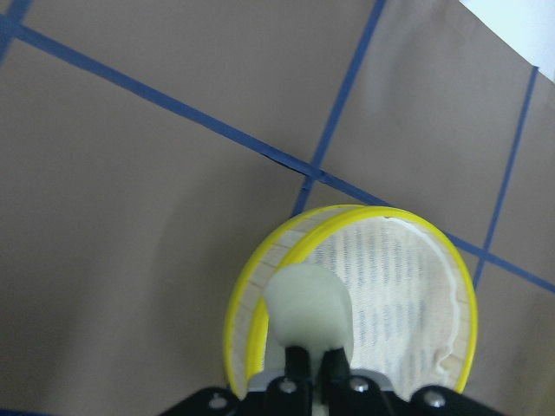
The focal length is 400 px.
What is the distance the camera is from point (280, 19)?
0.34 m

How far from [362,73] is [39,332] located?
33.6 centimetres

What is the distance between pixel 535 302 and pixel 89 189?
1.705 ft

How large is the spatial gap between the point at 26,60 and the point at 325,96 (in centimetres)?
22.9

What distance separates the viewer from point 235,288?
0.33 meters

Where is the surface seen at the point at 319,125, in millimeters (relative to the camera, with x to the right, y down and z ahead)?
(34, -73, 358)

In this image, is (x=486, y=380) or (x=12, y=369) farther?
(x=486, y=380)

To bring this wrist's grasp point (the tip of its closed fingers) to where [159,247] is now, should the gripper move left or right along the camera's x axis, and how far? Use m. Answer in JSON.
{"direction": "left", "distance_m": 0.104}

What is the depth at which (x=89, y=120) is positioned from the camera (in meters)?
0.28

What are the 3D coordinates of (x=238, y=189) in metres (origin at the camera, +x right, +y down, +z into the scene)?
(-0.035, -0.015, 0.329)

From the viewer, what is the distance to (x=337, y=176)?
0.37m

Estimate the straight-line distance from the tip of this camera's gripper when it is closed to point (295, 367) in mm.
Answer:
36

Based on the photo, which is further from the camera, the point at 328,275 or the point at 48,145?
the point at 48,145

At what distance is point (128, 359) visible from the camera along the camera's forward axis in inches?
11.69

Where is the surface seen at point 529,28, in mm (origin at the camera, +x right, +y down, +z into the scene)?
(297, -215, 478)

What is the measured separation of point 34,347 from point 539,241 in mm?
543

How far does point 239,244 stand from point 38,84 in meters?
0.18

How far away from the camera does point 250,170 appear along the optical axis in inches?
13.09

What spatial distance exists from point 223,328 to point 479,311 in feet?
0.99

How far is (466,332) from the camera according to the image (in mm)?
366

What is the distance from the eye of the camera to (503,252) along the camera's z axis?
470mm

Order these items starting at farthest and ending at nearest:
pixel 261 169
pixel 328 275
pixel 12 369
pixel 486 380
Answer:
pixel 486 380
pixel 261 169
pixel 12 369
pixel 328 275

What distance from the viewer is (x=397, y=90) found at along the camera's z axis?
39.4 cm

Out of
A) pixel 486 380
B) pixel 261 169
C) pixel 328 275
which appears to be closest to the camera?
pixel 328 275

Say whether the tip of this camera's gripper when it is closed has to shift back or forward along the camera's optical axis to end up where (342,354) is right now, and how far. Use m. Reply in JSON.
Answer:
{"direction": "back", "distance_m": 0.025}

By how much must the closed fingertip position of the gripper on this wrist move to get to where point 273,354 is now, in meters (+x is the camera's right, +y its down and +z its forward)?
(-0.015, 0.009, 0.024)

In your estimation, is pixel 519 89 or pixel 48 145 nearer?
pixel 48 145
